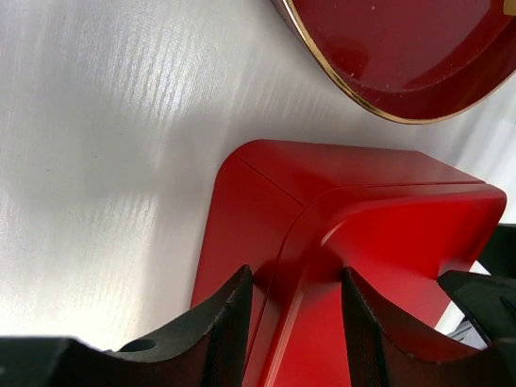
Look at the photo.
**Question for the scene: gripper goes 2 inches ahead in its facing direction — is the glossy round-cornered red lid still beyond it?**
yes

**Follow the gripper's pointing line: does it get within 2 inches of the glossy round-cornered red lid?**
no

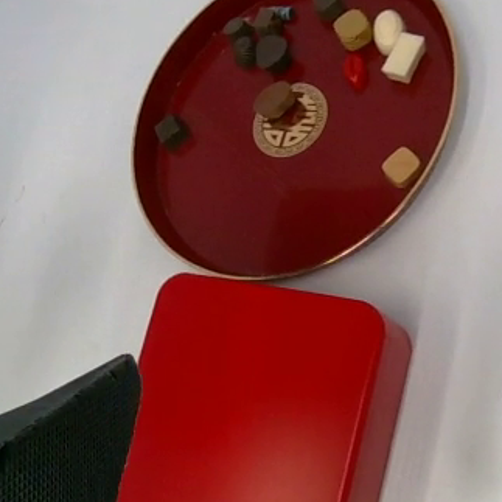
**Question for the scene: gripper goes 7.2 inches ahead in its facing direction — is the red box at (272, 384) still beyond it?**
no

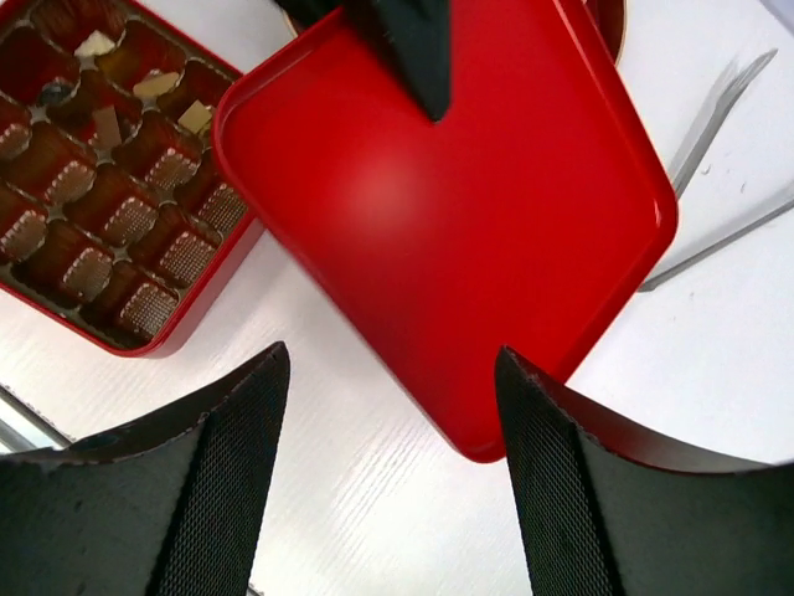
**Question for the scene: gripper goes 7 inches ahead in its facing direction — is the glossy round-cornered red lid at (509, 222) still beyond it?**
no

